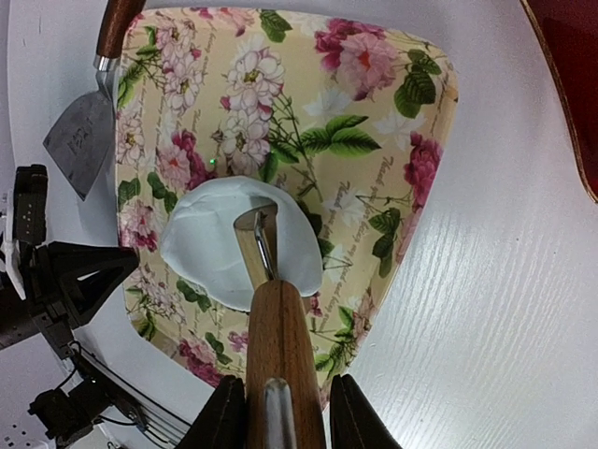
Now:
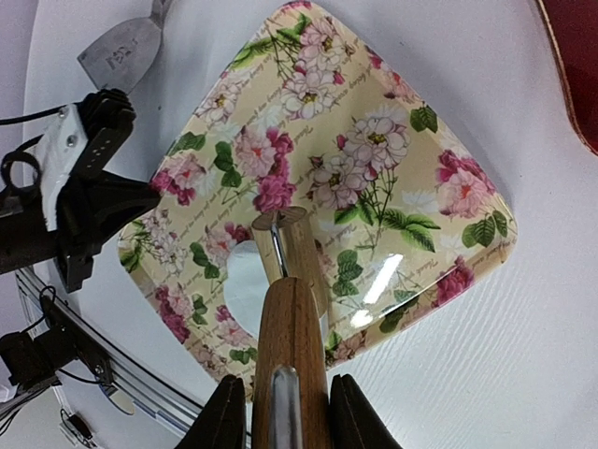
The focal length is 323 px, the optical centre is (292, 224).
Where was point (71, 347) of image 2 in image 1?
[103, 396]
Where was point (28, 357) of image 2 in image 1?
[61, 411]
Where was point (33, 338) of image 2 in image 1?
[66, 392]
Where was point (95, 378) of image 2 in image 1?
[131, 421]
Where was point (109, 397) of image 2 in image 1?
[147, 435]
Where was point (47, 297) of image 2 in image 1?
[75, 350]
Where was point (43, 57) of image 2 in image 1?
[22, 131]
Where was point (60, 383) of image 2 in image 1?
[102, 421]
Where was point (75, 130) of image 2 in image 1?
moved
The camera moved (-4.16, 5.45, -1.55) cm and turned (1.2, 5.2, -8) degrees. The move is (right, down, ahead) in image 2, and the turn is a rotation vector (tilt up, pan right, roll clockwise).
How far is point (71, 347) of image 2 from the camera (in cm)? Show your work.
Match in image 1: (103, 396)
Lens distortion: too large to triangulate
Depth ≈ 40.6 cm
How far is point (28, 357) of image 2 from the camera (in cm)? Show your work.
Match in image 1: (61, 411)
Lens distortion: too large to triangulate
Depth ≈ 32.6 cm
